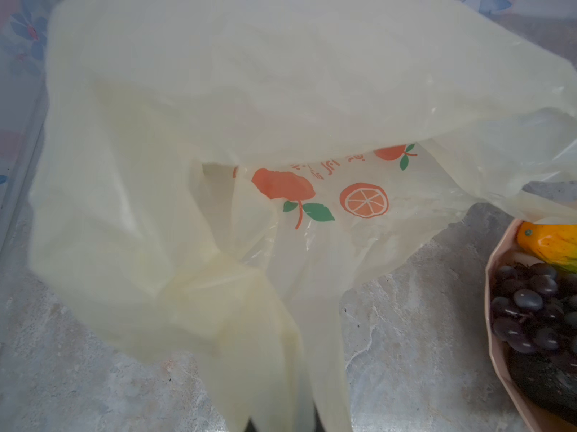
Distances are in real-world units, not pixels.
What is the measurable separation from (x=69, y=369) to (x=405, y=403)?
350mm

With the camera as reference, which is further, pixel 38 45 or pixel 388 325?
pixel 38 45

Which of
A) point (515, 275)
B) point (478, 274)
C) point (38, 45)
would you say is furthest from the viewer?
point (38, 45)

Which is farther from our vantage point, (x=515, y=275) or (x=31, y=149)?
(x=31, y=149)

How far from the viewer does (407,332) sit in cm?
27.2

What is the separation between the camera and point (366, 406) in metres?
0.249

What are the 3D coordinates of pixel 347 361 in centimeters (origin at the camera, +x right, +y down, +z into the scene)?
(6.4, 14.8, 26.0)

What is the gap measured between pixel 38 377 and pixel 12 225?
6.57 inches

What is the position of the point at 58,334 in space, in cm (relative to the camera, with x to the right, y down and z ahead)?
(-24.4, 11.8, 25.3)

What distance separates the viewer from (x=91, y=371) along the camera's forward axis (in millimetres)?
245

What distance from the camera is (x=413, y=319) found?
0.908ft

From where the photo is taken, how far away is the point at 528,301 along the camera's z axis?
0.678ft

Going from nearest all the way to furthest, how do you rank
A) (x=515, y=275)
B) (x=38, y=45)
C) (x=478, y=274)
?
1. (x=515, y=275)
2. (x=478, y=274)
3. (x=38, y=45)

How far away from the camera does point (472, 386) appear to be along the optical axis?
26.1cm

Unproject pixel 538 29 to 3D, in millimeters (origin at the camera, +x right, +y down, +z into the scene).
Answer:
(424, -297, 418)

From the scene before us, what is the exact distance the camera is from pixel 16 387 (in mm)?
239

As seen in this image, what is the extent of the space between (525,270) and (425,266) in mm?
88

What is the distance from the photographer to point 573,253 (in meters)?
0.231

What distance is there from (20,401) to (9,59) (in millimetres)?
405

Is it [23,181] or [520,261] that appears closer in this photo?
[520,261]

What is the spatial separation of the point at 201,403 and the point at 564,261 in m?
0.380

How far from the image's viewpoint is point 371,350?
26.5cm

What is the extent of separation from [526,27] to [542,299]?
0.459 m
